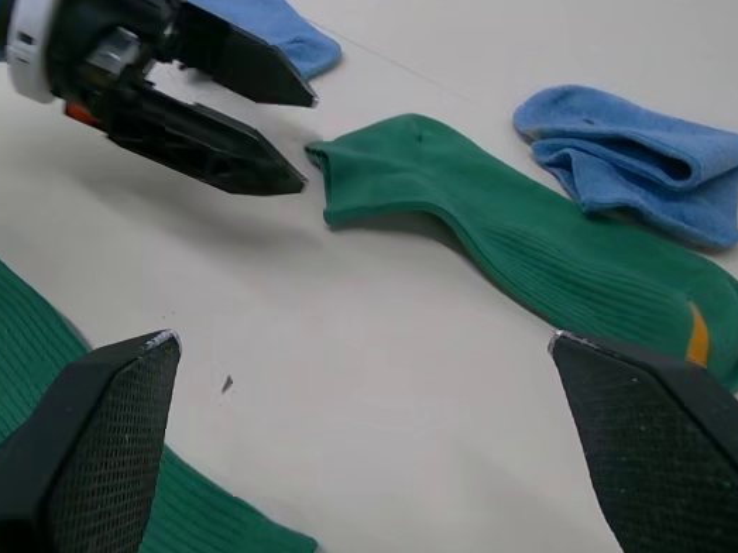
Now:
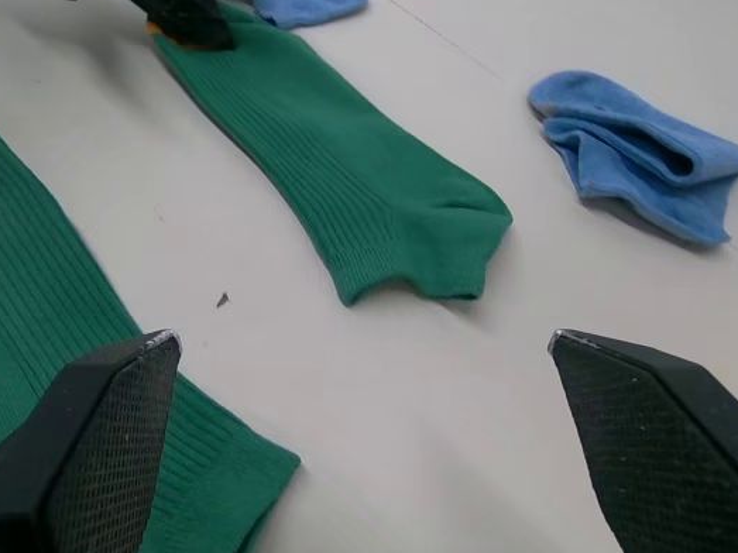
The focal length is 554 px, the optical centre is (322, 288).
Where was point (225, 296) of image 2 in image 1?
[229, 380]
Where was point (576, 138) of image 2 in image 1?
[567, 156]
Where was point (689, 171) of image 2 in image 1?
[688, 174]
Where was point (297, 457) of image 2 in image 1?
[313, 541]
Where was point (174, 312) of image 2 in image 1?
[180, 404]
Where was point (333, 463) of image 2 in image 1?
[352, 541]
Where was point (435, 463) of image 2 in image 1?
[457, 527]
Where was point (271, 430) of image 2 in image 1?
[286, 515]
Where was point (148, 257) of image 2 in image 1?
hidden
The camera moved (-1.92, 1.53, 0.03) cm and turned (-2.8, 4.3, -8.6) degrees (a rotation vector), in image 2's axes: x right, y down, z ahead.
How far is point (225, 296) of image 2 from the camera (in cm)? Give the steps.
In image 1: (229, 380)
Lens distortion: small
Without the rotation = (229, 380) rotated by (2.8, -4.3, 8.6) degrees = (176, 336)
Shift in x = 176 − 225 = -49 px
Pixels from centre = 176 − 322 = -146 px
Depth = (focal length × move right − pixels from centre × move ahead) / shift = (554 × (-1.92) − (-146) × 0.03) / (-49) = (-1063.68 − (-4.38)) / (-49) = -1059.3 / (-49) = 21.6 cm
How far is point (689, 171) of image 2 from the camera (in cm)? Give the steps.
In image 1: (688, 174)
Lens distortion: small
Without the rotation = (688, 174) rotated by (2.8, -4.3, 8.6) degrees = (648, 203)
Shift in x = 648 − 689 = -41 px
Pixels from centre = 648 − 322 = 326 px
Depth = (focal length × move right − pixels from centre × move ahead) / shift = (554 × (-1.92) − 326 × 0.03) / (-41) = (-1063.68 − 9.78) / (-41) = -1073.46 / (-41) = 26.2 cm
